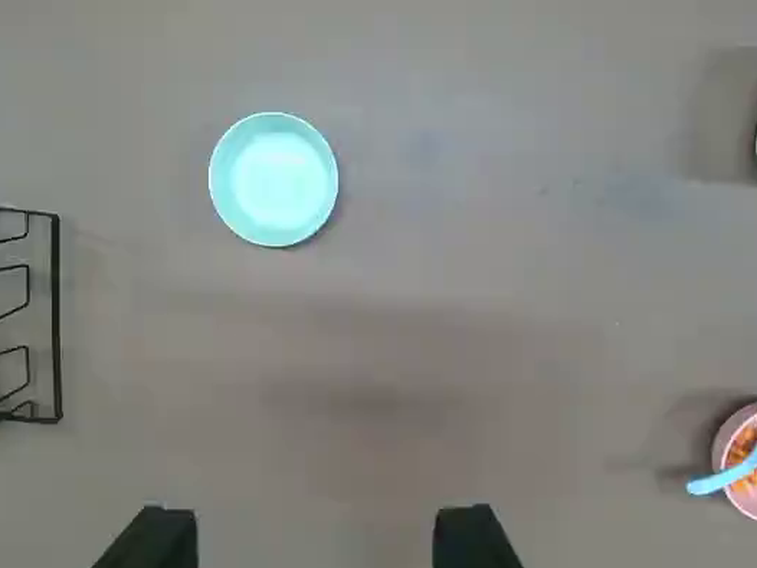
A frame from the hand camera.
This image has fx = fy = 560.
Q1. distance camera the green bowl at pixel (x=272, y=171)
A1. 54.5cm

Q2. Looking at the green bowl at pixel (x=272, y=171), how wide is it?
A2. 12.1cm

